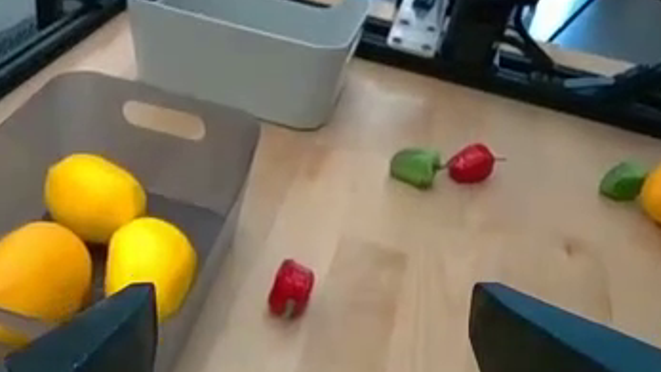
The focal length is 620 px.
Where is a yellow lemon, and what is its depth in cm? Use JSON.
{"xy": [29, 277], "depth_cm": 30.4}
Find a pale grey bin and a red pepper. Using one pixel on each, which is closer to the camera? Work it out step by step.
Pale grey bin: pixel (248, 48), depth ≈ 49.0 cm
Red pepper: pixel (296, 277), depth ≈ 36.2 cm
Comparison: 36.2 < 49.0
Answer: red pepper
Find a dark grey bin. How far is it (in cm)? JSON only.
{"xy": [79, 119], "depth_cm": 41.0}
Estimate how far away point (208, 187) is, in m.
0.428
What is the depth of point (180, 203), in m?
0.438
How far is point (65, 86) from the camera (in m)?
0.396
